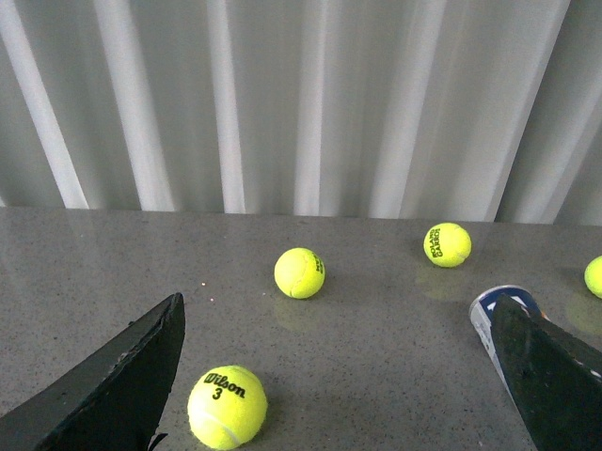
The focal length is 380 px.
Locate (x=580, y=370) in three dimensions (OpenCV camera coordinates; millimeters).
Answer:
(54, 27, 72)

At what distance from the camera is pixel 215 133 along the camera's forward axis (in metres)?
0.648

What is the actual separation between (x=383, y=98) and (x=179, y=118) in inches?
13.63

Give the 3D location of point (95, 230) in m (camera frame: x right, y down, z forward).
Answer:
(-0.349, 0.000, 0.634)

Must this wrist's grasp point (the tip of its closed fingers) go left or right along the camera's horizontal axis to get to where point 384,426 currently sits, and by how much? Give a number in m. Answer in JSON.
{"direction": "right", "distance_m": 0.073}

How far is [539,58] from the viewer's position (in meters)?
0.559

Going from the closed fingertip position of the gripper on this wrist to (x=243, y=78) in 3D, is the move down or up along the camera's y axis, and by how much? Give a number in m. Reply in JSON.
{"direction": "up", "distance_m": 0.256}

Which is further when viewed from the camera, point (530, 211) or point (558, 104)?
point (530, 211)

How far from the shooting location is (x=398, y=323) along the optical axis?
1.590 feet

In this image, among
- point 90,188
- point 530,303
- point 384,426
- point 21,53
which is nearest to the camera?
point 384,426

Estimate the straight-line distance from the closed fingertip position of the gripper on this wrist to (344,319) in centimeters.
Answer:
39.6

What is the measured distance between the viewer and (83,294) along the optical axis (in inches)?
19.60

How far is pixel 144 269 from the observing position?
1.808ft

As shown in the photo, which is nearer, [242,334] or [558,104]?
[242,334]

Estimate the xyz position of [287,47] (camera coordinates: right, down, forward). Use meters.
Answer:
(-0.020, -0.281, 0.572)

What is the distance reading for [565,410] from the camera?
0.248ft

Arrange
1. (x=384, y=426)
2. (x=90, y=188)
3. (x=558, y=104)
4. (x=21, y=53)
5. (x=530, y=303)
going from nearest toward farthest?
(x=384, y=426)
(x=530, y=303)
(x=21, y=53)
(x=558, y=104)
(x=90, y=188)

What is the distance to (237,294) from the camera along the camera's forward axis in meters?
0.515

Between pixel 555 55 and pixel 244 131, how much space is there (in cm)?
50.5

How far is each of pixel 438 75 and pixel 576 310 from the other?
1.314 ft

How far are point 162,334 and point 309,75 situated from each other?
22.14 inches

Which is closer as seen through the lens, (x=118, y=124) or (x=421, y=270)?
(x=421, y=270)

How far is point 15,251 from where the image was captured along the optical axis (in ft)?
1.880

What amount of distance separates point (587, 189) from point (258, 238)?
24.95 inches

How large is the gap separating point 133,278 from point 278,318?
0.726ft

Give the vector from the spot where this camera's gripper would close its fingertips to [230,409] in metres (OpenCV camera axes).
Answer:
(-0.067, 0.127, 0.208)

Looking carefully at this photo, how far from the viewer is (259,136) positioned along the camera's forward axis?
0.644 m
